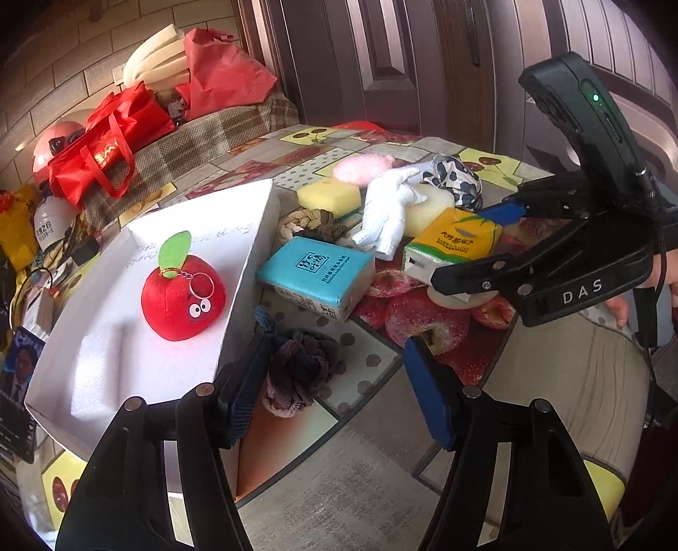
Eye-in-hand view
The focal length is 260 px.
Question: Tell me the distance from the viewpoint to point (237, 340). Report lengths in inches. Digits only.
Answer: 5.6

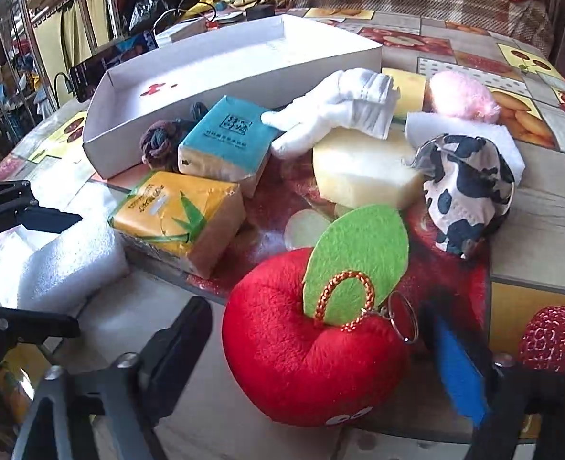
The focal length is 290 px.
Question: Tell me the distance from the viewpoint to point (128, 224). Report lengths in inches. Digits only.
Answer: 5.9

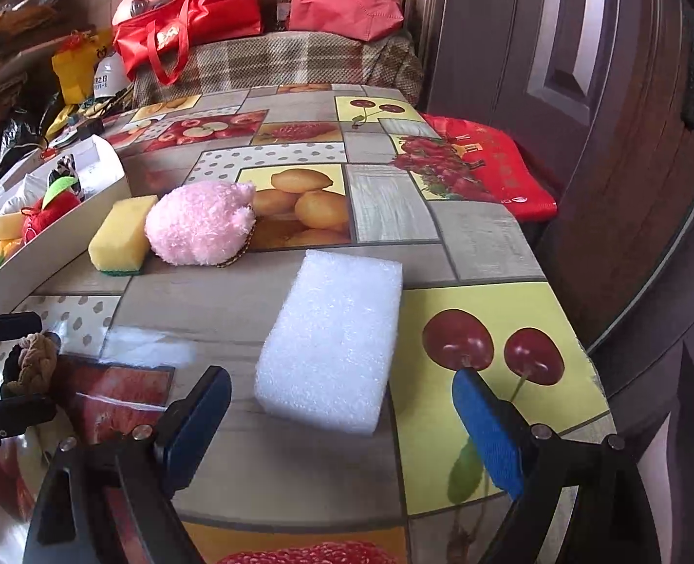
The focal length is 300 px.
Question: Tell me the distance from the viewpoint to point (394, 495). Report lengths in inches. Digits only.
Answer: 3.8

